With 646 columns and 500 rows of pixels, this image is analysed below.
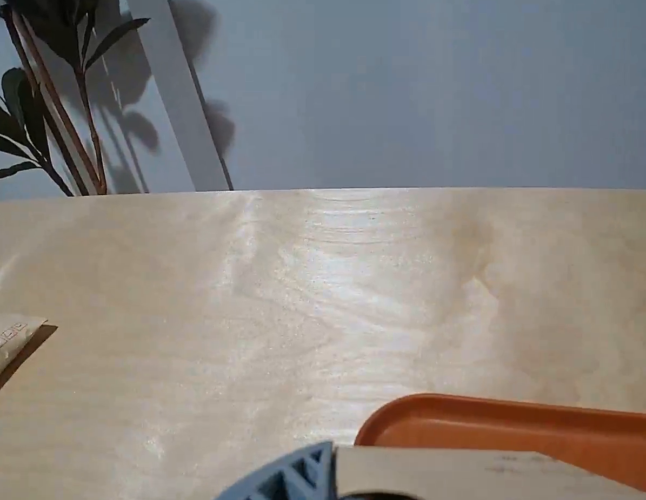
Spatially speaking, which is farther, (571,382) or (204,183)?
(204,183)

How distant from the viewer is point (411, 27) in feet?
4.54

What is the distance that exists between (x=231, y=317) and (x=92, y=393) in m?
0.10

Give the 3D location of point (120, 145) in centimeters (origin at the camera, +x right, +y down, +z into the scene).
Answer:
(-63.4, -33.5, 165.1)

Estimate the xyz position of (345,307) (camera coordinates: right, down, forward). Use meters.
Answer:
(0.015, 0.036, 0.342)

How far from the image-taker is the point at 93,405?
31.5cm

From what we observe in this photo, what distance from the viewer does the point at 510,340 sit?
0.29 m

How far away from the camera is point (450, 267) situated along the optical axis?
353 mm

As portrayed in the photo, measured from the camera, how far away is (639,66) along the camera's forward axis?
1.13m

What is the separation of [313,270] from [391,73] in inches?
47.95

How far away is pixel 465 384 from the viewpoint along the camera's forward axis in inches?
10.77

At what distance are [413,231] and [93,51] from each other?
4.580 ft

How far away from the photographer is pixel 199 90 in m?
1.68

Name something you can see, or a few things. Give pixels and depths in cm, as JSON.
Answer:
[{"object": "orange-brown tray", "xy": [621, 429], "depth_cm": 22.6}]

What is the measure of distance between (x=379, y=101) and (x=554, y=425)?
1.39 metres

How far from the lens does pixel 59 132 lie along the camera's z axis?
1563 millimetres

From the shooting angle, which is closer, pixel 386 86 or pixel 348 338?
pixel 348 338

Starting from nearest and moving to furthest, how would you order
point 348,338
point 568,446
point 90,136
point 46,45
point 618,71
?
1. point 568,446
2. point 348,338
3. point 618,71
4. point 46,45
5. point 90,136
